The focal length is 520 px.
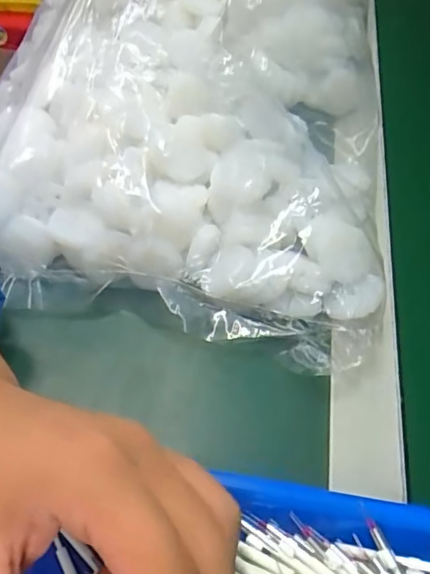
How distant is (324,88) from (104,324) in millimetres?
273

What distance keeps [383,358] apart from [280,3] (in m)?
0.32

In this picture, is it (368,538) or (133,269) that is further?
(133,269)

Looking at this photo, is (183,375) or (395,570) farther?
(183,375)

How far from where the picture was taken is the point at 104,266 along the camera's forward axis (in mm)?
325

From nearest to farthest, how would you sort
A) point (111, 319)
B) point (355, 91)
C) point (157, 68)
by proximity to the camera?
point (111, 319), point (157, 68), point (355, 91)

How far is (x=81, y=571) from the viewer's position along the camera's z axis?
24.0 centimetres

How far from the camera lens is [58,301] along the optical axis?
0.33m

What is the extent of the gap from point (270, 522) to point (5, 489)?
13.4cm

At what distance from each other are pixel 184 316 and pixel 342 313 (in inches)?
3.81

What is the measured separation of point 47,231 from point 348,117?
27.6 cm

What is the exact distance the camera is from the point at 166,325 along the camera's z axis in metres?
0.33

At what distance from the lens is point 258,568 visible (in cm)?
23.4

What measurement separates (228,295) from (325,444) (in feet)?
0.34

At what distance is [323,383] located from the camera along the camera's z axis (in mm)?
302

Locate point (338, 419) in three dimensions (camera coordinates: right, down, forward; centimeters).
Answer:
(7.2, 7.8, 30.8)

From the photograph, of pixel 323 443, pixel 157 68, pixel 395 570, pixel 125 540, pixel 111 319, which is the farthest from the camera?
pixel 157 68

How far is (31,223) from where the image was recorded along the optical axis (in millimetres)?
329

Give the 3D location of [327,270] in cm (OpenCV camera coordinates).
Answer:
(7.0, -1.0, 33.3)

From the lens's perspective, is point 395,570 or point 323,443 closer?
point 395,570

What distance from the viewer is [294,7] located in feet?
1.51

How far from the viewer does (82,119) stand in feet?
1.17

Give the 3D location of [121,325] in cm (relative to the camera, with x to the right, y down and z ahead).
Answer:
(-6.2, 2.5, 33.4)
